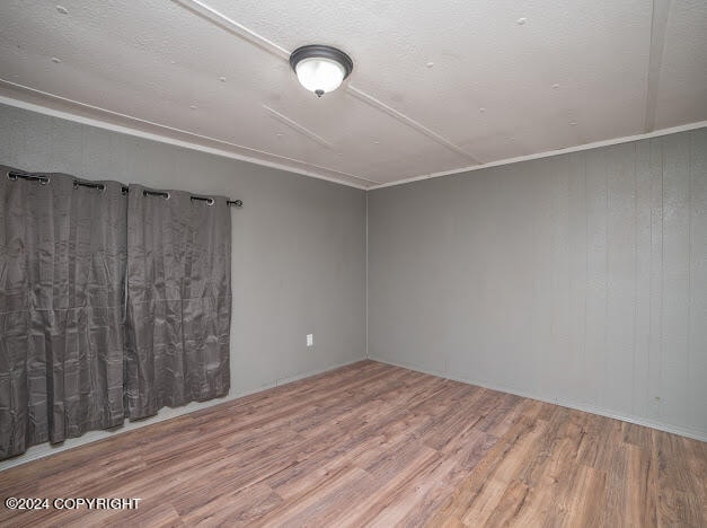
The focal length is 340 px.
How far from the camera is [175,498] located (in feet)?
6.32

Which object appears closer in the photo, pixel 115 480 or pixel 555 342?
pixel 115 480

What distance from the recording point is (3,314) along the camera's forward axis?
2.12m

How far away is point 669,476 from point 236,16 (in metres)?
3.52

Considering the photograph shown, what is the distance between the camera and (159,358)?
277cm

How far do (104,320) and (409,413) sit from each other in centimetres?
257

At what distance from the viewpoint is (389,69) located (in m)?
1.85

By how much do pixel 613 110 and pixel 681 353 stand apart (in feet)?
6.41

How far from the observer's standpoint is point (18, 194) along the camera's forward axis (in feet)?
7.09

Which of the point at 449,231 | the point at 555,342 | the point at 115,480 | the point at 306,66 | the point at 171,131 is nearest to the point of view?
the point at 306,66

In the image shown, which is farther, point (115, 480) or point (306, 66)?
point (115, 480)

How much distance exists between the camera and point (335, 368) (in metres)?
4.29

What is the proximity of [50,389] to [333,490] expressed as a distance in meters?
2.01

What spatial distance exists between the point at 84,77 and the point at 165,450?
96.6 inches

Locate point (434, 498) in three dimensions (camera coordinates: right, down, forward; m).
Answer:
(0.46, 1.33, 1.93)

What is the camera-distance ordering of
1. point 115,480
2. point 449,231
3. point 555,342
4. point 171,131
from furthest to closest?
point 449,231
point 555,342
point 171,131
point 115,480

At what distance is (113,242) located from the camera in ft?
8.36

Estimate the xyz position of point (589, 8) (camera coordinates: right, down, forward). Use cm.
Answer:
(99, -107, 142)

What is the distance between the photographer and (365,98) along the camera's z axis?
86.5 inches

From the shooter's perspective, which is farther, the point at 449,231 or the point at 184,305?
the point at 449,231

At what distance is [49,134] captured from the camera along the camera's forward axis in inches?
92.2

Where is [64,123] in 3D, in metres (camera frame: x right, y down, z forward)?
(-2.05, -1.00, 2.41)

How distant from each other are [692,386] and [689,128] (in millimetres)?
1982
